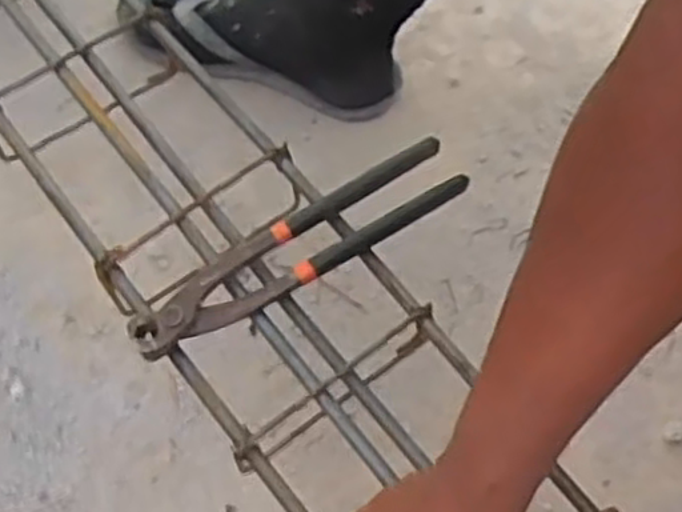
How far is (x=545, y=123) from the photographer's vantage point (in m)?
0.825

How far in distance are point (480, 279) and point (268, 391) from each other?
0.634 ft

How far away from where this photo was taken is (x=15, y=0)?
75.0cm

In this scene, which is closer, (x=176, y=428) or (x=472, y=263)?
(x=176, y=428)

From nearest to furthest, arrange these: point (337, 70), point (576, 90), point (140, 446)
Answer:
1. point (140, 446)
2. point (337, 70)
3. point (576, 90)

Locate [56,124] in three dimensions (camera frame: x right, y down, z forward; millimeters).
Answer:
(-259, -120, 850)

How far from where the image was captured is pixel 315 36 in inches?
28.47

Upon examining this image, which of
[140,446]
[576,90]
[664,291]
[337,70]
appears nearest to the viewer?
[664,291]

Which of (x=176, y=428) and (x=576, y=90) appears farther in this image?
(x=576, y=90)

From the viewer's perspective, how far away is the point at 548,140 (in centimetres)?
81.9

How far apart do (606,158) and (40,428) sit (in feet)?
1.594

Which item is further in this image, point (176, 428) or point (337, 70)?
point (337, 70)

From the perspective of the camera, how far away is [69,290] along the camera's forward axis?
28.71 inches

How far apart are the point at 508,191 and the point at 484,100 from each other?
0.104 meters

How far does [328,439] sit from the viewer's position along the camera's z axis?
2.186ft

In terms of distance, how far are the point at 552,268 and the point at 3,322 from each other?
0.501 m

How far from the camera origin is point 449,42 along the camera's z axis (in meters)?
0.881

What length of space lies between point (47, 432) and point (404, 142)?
381mm

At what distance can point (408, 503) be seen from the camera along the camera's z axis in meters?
0.417

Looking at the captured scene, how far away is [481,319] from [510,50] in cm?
29.6

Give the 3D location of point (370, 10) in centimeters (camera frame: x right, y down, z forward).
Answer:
(2.3, -19.0, 70.7)

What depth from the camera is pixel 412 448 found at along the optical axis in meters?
0.529

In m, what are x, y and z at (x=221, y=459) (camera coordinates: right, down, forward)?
(-0.084, 0.144, 0.654)
